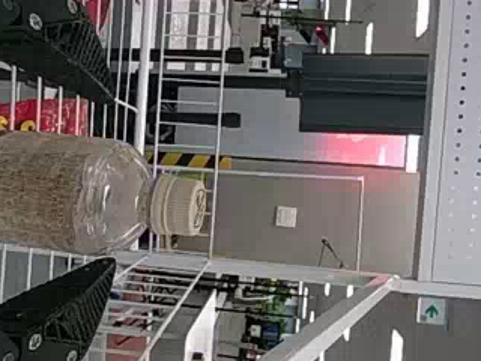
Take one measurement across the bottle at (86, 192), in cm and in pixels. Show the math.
Real span ≈ 5.7 cm
Edges: (80, 253), (92, 138)
Span in pixels = sqrt((92 - 80)^2 + (253 - 138)^2) = 116 px
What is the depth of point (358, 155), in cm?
201.6
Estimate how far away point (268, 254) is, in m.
2.011
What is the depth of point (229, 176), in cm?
204.7
